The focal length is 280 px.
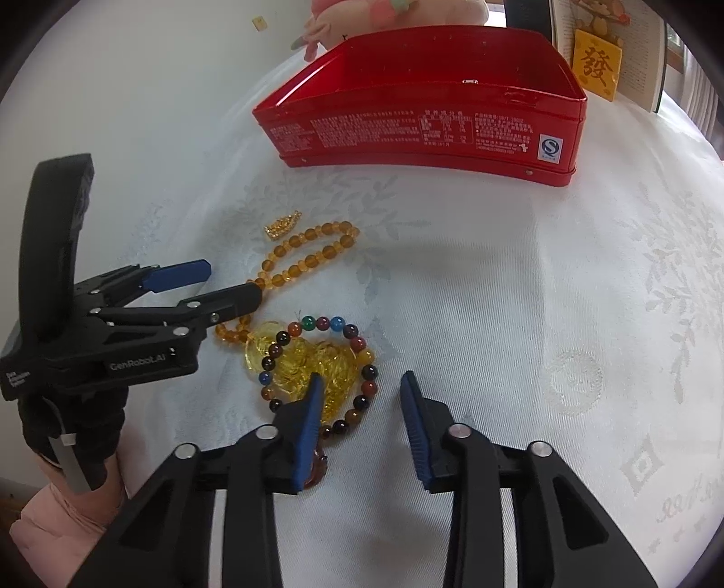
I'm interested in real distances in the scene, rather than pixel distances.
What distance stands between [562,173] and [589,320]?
0.096 m

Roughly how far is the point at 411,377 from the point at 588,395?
0.088 m

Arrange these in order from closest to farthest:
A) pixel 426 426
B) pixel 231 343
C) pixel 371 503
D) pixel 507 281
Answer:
1. pixel 426 426
2. pixel 371 503
3. pixel 507 281
4. pixel 231 343

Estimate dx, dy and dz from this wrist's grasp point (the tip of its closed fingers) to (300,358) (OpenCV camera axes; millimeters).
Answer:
(-33, -10, 13)

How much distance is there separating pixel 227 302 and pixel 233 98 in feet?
2.202

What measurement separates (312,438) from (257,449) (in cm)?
2.0

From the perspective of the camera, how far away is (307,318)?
0.145 m

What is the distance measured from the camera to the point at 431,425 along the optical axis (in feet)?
0.272

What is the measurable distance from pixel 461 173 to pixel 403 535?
213 mm

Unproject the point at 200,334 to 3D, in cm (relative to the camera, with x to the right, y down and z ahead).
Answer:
(-7.5, 1.2, 11.4)

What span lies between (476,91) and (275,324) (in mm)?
179

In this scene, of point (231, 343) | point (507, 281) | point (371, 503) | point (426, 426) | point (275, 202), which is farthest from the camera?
point (275, 202)

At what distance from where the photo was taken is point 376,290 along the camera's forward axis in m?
0.150

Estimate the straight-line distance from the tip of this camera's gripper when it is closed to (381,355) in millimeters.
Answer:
17

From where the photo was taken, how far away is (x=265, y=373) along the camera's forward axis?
0.456 feet

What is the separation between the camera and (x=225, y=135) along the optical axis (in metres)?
0.356

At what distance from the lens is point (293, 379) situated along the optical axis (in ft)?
0.457

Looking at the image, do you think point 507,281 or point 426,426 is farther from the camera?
point 507,281

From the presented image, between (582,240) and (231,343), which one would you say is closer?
(582,240)

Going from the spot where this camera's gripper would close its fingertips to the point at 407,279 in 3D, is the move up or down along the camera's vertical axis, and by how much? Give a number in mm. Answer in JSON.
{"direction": "up", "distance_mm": 52}

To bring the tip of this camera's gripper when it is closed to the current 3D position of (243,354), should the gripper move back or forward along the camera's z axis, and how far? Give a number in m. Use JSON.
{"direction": "forward", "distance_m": 0.031}

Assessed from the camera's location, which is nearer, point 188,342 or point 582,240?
point 188,342

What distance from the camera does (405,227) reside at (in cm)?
16.0

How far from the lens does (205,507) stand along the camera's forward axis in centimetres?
5.5

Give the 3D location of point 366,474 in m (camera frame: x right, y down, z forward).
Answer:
(0.003, 0.077, 0.112)

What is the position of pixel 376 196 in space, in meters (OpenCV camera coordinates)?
(0.010, -0.076, 0.179)

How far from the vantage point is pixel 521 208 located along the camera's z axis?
0.140 meters
